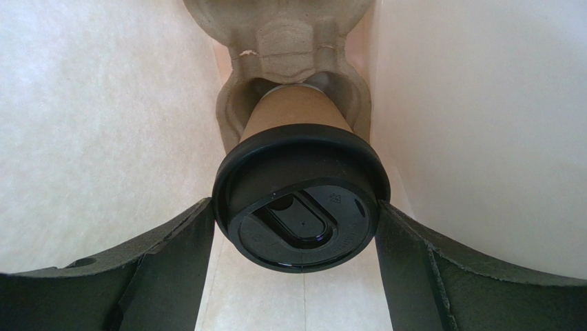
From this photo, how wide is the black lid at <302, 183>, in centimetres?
8.2
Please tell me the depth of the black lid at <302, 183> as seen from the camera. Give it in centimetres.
11.3
